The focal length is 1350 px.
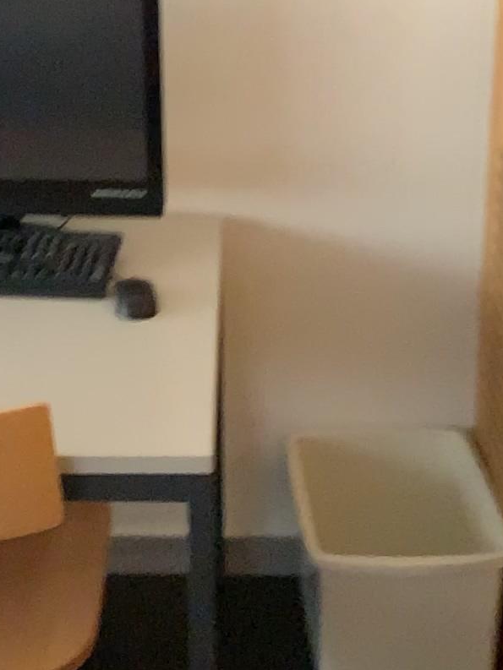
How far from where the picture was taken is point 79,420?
5.47 ft

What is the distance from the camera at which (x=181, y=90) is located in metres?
2.23

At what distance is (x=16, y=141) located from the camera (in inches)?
79.5

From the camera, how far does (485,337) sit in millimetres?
2415

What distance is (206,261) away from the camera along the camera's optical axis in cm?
205

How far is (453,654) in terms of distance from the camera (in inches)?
88.3

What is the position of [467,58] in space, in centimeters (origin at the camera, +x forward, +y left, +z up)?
(221, -35, 45)

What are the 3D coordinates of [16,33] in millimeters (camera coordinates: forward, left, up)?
(1944, 346, 444)

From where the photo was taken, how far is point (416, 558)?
2175 millimetres

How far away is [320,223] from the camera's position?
92.2 inches

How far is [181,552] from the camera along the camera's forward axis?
233cm
